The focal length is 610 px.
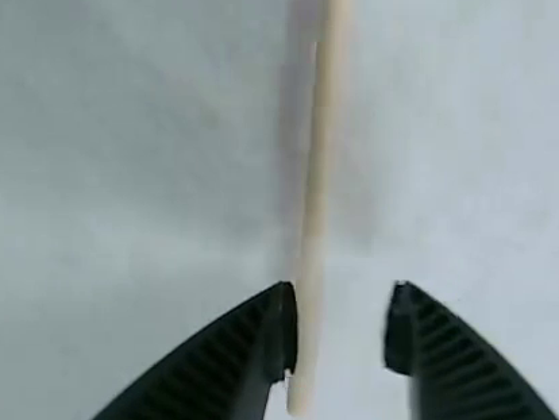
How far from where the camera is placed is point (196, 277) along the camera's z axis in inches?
6.28

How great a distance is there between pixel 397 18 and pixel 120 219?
80mm

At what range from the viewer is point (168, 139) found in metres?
0.140

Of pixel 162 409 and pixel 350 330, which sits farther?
pixel 350 330

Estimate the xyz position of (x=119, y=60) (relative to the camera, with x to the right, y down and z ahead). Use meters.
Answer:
(-0.033, -0.031, 0.131)

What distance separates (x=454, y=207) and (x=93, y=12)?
0.304 feet

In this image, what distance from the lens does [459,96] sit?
14.0cm

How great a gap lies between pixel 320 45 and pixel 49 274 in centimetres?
8.8

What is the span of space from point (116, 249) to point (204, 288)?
2.4 cm

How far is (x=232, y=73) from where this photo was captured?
136 mm

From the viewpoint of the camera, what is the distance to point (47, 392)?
17.6 centimetres

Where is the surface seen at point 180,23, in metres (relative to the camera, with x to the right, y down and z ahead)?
(-0.020, -0.038, 0.129)

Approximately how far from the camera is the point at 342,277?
6.32 inches

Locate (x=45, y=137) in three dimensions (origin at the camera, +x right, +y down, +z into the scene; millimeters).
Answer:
(-51, -16, 139)

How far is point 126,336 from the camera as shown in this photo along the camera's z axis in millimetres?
167

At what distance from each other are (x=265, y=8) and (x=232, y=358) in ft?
0.237

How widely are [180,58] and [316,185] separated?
0.043m

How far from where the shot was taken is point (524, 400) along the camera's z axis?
0.304ft

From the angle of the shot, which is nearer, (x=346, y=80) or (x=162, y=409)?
(x=162, y=409)

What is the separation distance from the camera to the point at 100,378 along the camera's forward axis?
0.568 ft
